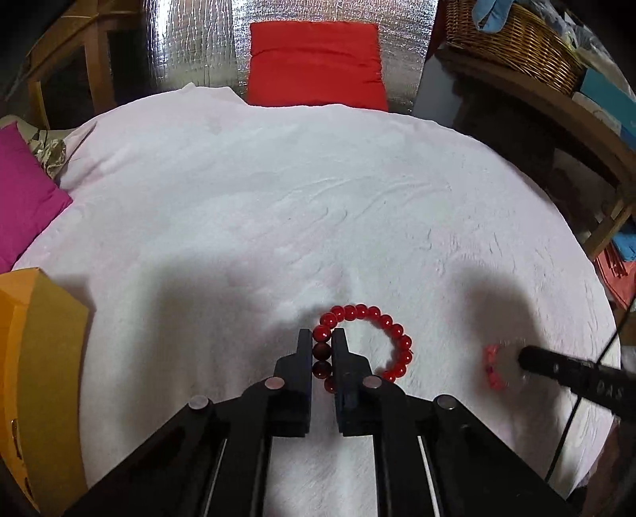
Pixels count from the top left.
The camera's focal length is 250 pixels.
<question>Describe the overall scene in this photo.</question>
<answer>A black two-fingered gripper reaches over a round surface covered in a white cloth, with a red beaded bracelet at its fingertips. Around the edges are a red cushion, a magenta cushion, a yellow-orange box and a wooden shelf holding a wicker basket. A silvery reflective sheet is visible at the back.</answer>
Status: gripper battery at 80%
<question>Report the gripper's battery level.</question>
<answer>80%</answer>
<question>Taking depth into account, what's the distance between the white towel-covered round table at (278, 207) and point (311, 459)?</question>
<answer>About 19.3 cm.</answer>
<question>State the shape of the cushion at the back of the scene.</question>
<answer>It looks roughly rectangular.</answer>
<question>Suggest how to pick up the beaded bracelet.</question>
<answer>Gently pinch a few beads, then lift slowly.</answer>
